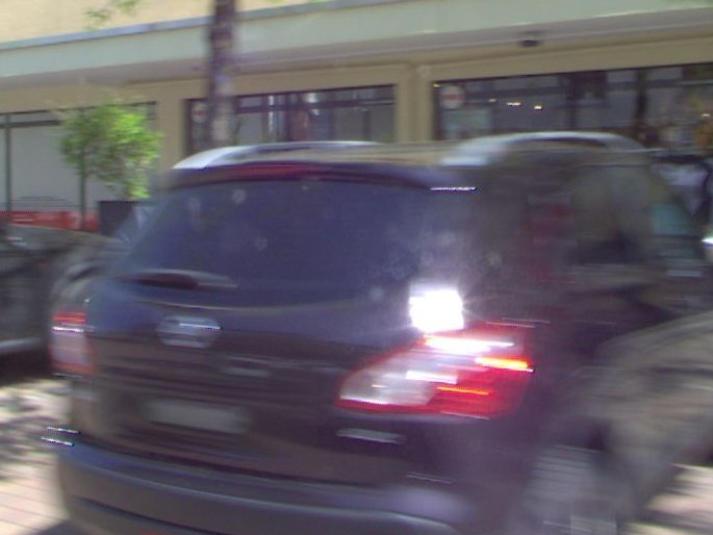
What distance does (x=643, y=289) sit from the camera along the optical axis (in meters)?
3.43

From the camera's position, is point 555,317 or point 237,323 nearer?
point 237,323

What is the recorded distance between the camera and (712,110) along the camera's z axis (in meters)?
21.4

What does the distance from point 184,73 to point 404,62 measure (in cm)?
378

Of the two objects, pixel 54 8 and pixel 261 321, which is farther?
pixel 54 8

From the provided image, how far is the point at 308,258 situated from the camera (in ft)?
12.3

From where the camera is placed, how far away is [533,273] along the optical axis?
291cm

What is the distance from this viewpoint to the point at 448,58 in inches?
540

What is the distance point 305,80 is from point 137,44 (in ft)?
8.25

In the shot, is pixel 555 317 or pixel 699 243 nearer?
pixel 555 317

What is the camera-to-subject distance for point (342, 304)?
2.74 m

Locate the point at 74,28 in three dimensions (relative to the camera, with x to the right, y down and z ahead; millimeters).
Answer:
(-4899, -3976, 17424)

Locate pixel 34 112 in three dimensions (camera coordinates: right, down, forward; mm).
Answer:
(-5891, -2720, 18473)

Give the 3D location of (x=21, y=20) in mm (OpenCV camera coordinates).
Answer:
(-6084, -4307, 18206)

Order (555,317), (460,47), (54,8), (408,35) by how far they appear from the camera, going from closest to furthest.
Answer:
(555,317)
(408,35)
(460,47)
(54,8)

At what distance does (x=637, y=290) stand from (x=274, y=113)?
1326 centimetres

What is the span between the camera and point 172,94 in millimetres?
16356

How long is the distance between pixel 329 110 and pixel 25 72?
461cm

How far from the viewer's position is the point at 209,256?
11.2 feet

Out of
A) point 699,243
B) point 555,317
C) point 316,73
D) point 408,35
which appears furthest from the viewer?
point 316,73

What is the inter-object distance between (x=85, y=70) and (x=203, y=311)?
12636 millimetres

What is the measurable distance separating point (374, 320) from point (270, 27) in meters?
10.5

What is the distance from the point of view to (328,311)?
269cm
